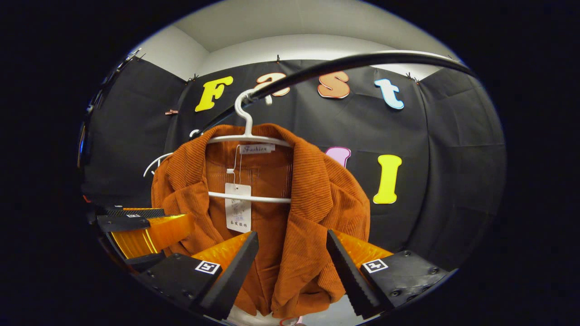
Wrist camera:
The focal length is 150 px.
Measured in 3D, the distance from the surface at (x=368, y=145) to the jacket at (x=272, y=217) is 66.1 cm.
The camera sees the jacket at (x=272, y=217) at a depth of 20.4 cm.
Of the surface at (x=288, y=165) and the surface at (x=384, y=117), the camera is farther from the surface at (x=384, y=117).
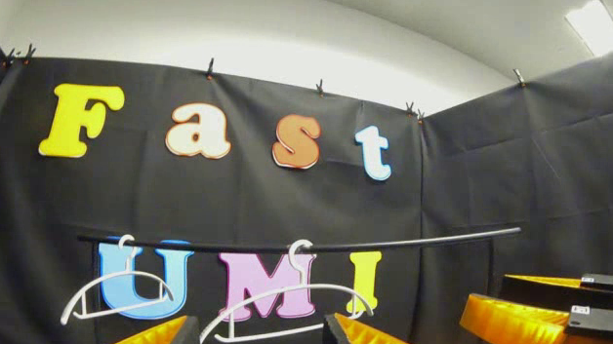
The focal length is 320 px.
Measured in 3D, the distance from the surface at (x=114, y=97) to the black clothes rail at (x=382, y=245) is 106.1 cm.
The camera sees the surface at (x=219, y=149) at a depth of 109.3 cm.
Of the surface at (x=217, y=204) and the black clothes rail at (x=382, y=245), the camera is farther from the surface at (x=217, y=204).
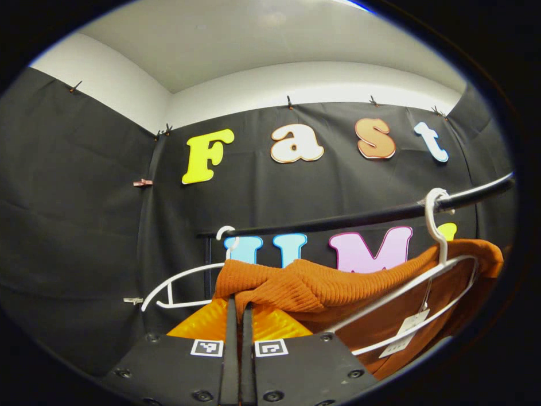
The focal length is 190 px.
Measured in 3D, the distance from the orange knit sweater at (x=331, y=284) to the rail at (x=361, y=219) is 11.1 cm.
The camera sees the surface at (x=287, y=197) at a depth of 73.8 cm.
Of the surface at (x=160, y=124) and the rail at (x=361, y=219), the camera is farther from the surface at (x=160, y=124).
